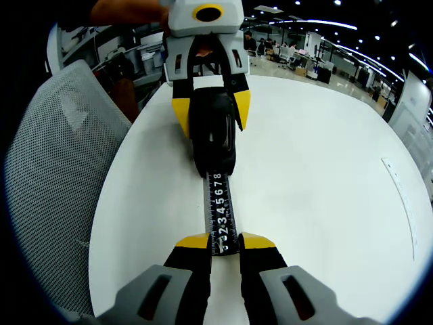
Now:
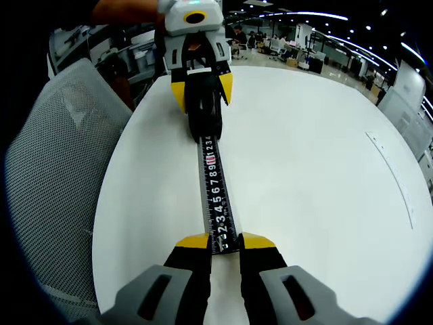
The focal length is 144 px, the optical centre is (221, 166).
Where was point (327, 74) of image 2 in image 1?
[334, 84]
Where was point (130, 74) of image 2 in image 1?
[137, 76]
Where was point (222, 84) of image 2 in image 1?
[237, 106]
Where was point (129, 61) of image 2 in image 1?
[136, 62]
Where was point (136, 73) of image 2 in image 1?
[143, 75]
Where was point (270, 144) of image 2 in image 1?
[288, 180]
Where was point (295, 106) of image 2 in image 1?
[314, 128]
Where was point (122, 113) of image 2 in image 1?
[120, 123]
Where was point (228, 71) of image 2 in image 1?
[245, 88]
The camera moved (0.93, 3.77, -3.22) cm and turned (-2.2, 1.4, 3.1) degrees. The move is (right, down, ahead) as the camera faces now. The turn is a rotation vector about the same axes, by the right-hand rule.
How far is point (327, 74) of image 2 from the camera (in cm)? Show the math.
Same point in image 1: (334, 84)
Lens distortion: too large to triangulate
Estimated depth ~ 282.8 cm
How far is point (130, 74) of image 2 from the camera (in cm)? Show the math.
Same point in image 1: (137, 76)
Lens distortion: too large to triangulate
Estimated depth ~ 83.7 cm
